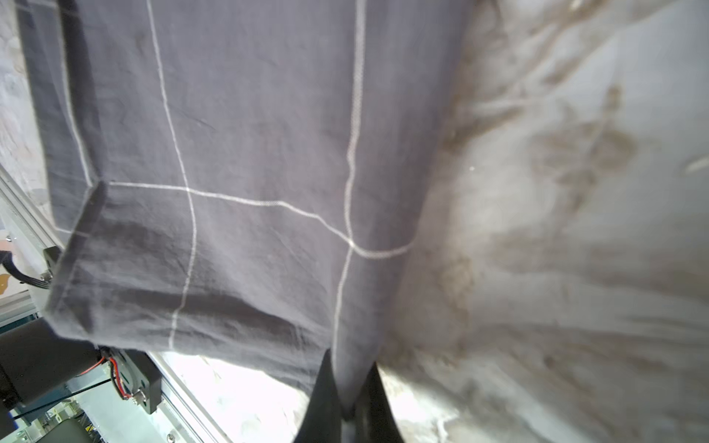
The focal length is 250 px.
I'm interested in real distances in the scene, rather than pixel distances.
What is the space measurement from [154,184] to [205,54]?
5.2cm

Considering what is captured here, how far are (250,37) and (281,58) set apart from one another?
1.1cm

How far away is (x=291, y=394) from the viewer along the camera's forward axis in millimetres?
132

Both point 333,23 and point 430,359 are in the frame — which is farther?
point 430,359

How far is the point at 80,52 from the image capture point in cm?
9.2

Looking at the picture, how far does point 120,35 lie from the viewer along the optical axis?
0.09 metres

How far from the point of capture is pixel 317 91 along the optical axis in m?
0.06

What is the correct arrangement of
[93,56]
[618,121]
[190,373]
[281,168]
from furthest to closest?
[190,373] > [93,56] > [281,168] > [618,121]

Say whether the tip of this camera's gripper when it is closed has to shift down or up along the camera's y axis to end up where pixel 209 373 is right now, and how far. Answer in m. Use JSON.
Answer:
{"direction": "down", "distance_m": 0.051}

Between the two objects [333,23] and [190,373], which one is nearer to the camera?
[333,23]

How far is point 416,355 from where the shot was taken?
87mm

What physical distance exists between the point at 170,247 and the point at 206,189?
0.04 metres

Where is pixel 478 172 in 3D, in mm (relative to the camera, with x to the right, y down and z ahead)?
(32, -11, 62)

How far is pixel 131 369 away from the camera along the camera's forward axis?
23.3cm

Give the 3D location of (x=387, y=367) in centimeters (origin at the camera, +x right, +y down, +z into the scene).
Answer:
(1.5, 5.3, 9.6)

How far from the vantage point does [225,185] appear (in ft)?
0.27

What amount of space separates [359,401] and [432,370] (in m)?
0.03

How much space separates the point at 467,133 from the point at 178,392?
29.0cm

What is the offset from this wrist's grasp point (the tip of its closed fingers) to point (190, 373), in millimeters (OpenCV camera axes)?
(-126, 62, 100)

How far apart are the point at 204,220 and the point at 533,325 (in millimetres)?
109

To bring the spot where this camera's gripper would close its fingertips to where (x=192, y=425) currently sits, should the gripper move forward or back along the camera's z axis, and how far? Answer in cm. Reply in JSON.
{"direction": "forward", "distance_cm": 13.2}

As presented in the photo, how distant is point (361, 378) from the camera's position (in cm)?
7.5

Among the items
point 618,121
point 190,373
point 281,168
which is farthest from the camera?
point 190,373

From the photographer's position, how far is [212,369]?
6.85 inches

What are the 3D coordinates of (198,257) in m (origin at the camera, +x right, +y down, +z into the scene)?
(-0.061, 0.014, 0.100)

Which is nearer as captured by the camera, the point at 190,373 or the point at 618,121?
the point at 618,121

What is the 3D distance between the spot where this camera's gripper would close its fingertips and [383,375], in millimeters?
14
